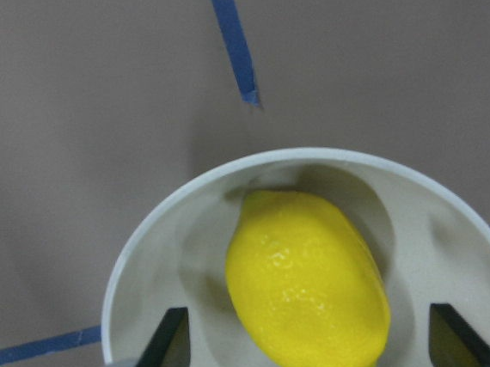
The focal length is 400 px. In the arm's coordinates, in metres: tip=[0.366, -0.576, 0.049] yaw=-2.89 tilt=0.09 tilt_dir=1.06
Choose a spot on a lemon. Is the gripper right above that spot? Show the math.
Lemon: pixel (306, 283)
Where the gripper would land: (306, 314)
Gap right in the picture ≈ 0.000 m
Gap up in the picture ≈ 0.019 m
Picture right, in the arm's axes = (cos(yaw), sin(yaw)) = (cos(-2.89), sin(-2.89)) = (-0.969, -0.249)
Picture up, in the arm's axes = (-sin(yaw), cos(yaw)) = (0.249, -0.969)
Move = gap right × picture right + gap up × picture up = 0.000 × (-0.969, -0.249) + 0.019 × (0.249, -0.969) = (0.005, -0.018) m
Target = tip + move = (0.366, -0.576) + (0.005, -0.018) = (0.371, -0.594) m
Distance to move = √(0.005² + (-0.018)²) = 0.019 m
Lined up (within 0.02 m)? 0.019 < 0.02, so yes
